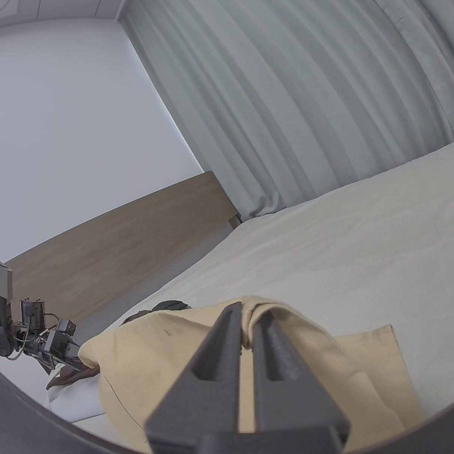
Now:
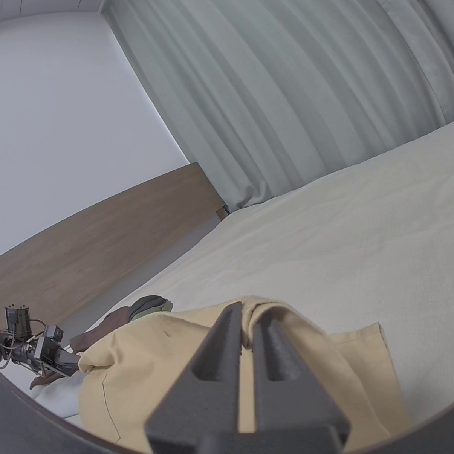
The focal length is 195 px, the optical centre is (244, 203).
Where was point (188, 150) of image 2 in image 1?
[203, 159]
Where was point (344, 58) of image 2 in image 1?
[358, 75]
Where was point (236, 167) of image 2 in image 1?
[250, 178]
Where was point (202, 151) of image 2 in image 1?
[217, 161]
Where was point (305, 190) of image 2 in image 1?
[318, 202]
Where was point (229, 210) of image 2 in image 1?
[241, 219]
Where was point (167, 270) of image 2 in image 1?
[182, 276]
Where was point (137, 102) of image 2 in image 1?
[154, 111]
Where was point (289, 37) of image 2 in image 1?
[305, 53]
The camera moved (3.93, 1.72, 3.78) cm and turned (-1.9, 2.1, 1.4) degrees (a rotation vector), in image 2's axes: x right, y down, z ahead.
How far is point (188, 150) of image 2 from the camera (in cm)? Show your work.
Same point in image 1: (203, 159)
Lens distortion: small
Without the rotation = (203, 159) rotated by (1.9, -2.1, -1.4) degrees = (194, 153)
Disparity in x = 194 - 188 = 6 px, too small to triangulate
Depth by eye ~ 135.2 cm
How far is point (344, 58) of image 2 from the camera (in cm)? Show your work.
Same point in image 1: (358, 75)
Lens distortion: too large to triangulate
Depth by eye ~ 67.5 cm
